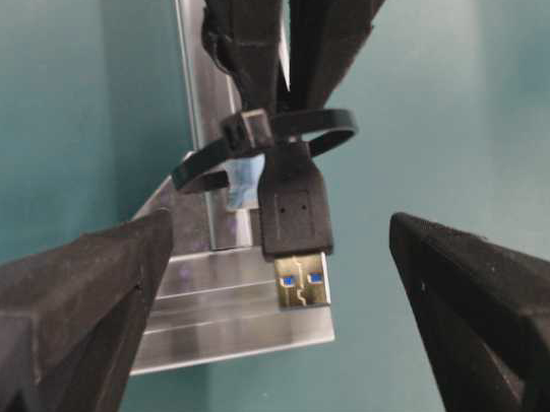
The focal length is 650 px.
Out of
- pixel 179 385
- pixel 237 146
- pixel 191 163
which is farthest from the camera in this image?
pixel 179 385

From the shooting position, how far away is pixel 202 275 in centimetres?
17.7

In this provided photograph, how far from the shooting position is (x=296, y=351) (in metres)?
0.208

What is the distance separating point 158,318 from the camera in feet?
0.568

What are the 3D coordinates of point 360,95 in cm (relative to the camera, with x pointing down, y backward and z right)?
(-3.8, -22.4, 3.0)

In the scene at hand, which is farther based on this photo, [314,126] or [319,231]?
[319,231]

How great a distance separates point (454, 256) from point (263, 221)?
4.5 cm

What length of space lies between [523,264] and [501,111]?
0.130m

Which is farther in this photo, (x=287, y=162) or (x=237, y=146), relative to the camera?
(x=287, y=162)

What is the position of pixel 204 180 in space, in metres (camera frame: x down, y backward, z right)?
(-0.007, -0.170, -0.018)

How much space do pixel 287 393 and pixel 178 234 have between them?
6.5cm

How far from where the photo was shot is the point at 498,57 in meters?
0.236

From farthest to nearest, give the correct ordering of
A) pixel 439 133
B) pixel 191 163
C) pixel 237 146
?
pixel 439 133, pixel 191 163, pixel 237 146

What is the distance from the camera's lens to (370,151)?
0.222m

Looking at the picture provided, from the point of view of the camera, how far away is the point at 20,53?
20.3cm

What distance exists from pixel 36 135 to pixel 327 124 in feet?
0.365

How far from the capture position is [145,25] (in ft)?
0.696

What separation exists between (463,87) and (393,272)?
72mm

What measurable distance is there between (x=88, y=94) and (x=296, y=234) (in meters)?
0.096

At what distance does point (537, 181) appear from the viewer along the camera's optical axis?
23.2cm

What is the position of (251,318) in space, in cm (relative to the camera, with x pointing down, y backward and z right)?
(3.1, -17.8, -0.6)

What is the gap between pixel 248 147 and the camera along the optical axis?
10.9cm

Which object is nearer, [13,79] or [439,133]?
[13,79]
